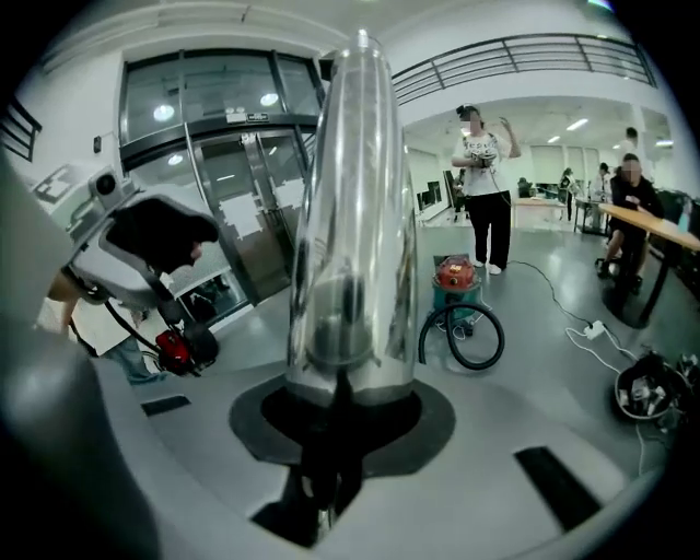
Compute the depth of pixel 361,208 in camera coordinates.
(A) 13 cm
(B) 8 cm
Answer: (B) 8 cm
Compute the depth of pixel 491,194 in camera coordinates.
(A) 411 cm
(B) 113 cm
(C) 215 cm
Answer: (B) 113 cm
Can you tell how far pixel 420,225 is from the camera?
(A) 397 cm
(B) 226 cm
Answer: (A) 397 cm
